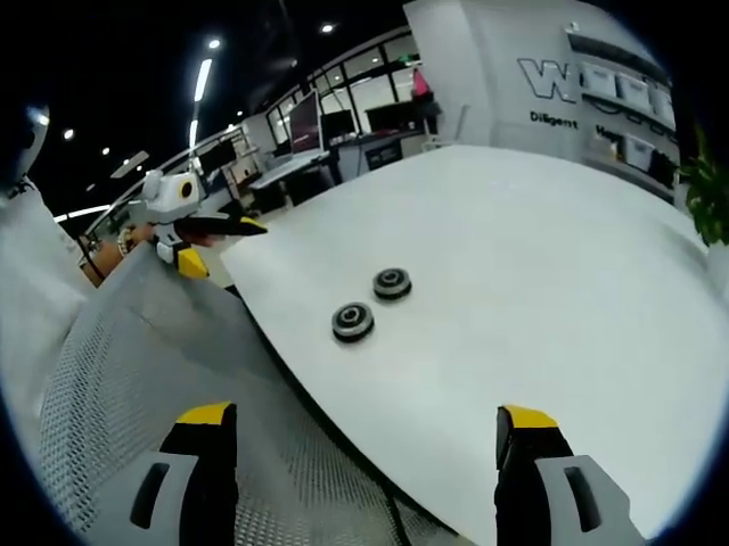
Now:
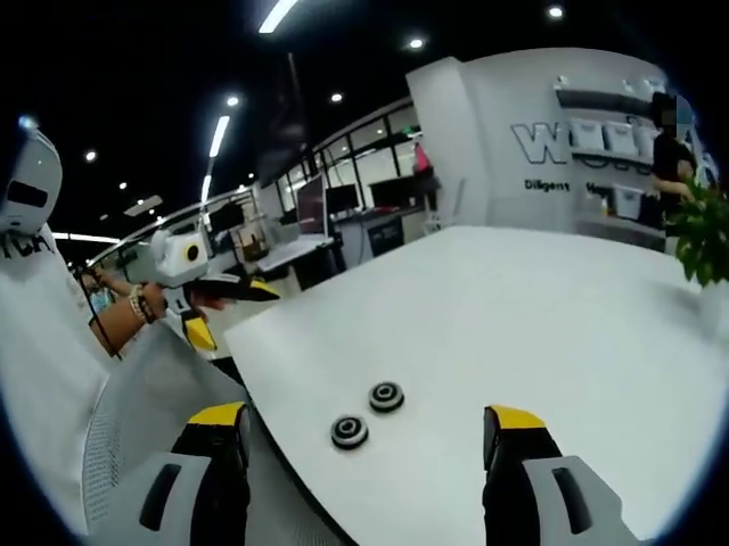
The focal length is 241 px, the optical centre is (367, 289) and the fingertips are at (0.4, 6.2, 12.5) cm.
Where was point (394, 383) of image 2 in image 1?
[401, 270]
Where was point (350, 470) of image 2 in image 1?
[353, 366]
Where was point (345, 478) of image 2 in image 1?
[348, 376]
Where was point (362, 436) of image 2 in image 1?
[367, 325]
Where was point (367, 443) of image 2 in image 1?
[372, 333]
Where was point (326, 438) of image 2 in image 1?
[327, 331]
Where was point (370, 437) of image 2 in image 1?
[375, 327]
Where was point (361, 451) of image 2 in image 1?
[365, 343]
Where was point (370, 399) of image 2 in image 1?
[375, 286]
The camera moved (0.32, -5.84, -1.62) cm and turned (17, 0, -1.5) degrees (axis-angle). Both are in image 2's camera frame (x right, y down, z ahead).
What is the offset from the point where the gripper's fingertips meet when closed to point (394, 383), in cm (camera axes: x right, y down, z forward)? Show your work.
Same point in image 1: (401, 270)
Lens distortion: too large to triangulate
Estimated depth ≈ 28.8 cm
Right of the camera ≈ 3.4 cm
Down from the camera ≈ 12.0 cm
Offset = (right, down, depth) − fingertips = (3.4, 12.0, 28.8) − (0.4, 6.2, 12.5) = (3.0, 5.8, 16.3) cm
If I closed now, would that point be between the fingertips? no
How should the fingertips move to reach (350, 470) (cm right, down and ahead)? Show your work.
Same point in image 1: (353, 366)
Lens distortion: too large to triangulate
Estimated depth ≈ 20.1 cm
Right of the camera ≈ -1.8 cm
Down from the camera ≈ 19.1 cm
Offset = (right, down, depth) − fingertips = (-1.8, 19.1, 20.1) − (0.4, 6.2, 12.5) = (-2.2, 12.9, 7.6) cm
If I closed now, would that point be between the fingertips? no
